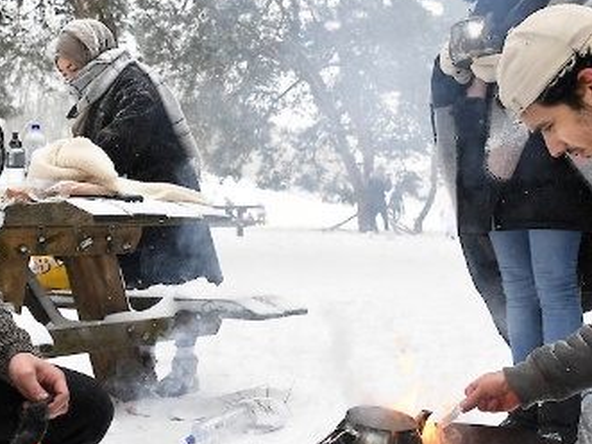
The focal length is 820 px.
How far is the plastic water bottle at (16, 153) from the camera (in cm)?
531.2
